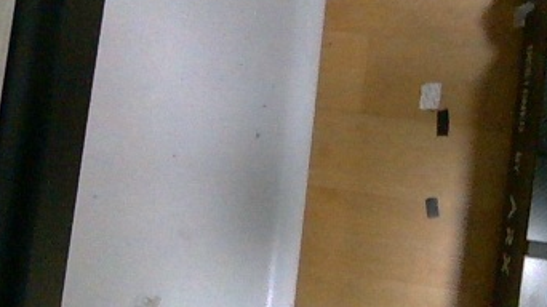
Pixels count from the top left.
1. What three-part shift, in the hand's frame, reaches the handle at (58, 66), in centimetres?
2.9cm to the left, 3.9cm up and 0.7cm back in the gripper frame.
